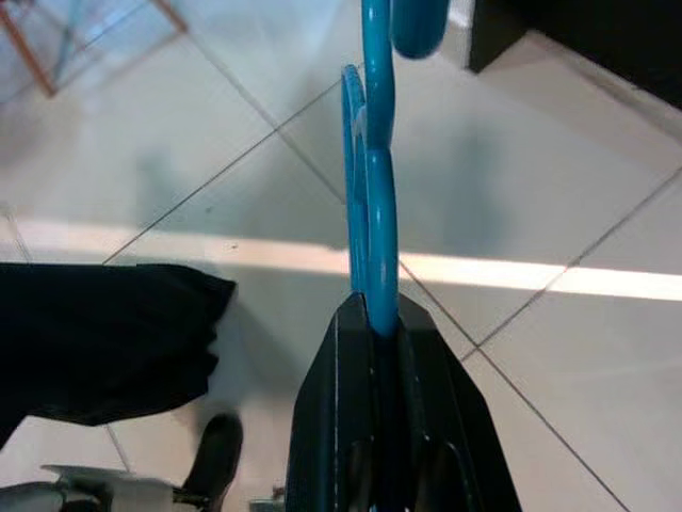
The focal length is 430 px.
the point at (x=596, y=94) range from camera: 858mm
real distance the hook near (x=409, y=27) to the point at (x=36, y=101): 1331mm
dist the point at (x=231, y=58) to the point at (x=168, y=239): 462mm
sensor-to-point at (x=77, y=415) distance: 556mm
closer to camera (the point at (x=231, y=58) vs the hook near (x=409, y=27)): The hook near (x=409, y=27)
